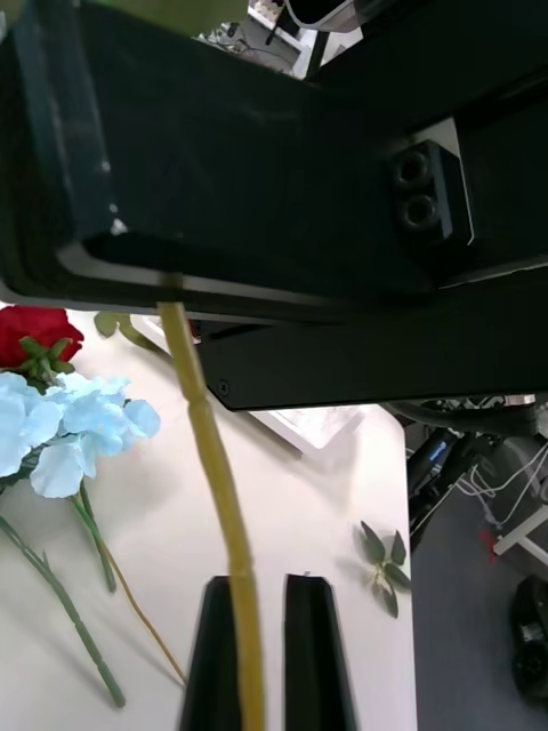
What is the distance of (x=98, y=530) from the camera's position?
1.294ft

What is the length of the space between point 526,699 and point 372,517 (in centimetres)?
167.3

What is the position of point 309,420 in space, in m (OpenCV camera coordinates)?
(0.065, 0.094, 0.765)

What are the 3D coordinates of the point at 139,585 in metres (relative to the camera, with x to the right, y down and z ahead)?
(-0.111, 0.186, 0.376)

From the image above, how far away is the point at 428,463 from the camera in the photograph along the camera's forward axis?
1.150 metres

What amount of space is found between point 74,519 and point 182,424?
0.205 metres

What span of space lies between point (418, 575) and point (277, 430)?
5.314 feet

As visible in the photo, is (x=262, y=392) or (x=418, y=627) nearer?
(x=262, y=392)

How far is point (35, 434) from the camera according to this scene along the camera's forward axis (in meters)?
0.307

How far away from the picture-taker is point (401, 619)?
527 millimetres

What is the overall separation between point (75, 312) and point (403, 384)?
0.628 metres

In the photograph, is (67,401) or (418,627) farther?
(418,627)

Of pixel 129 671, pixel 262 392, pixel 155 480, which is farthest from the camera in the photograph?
pixel 155 480

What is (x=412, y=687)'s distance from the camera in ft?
1.507

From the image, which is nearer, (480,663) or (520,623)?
(480,663)

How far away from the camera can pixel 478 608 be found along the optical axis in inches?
77.40

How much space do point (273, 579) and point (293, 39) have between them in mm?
5915

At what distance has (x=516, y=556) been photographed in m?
2.558

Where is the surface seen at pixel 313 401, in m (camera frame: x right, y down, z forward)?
(0.010, 0.008, 0.106)

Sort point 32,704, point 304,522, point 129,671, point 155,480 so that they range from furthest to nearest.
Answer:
point 304,522 → point 155,480 → point 129,671 → point 32,704

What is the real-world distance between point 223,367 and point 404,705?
48.2 centimetres

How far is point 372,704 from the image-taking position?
416 mm

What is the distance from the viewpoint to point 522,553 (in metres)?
2.634
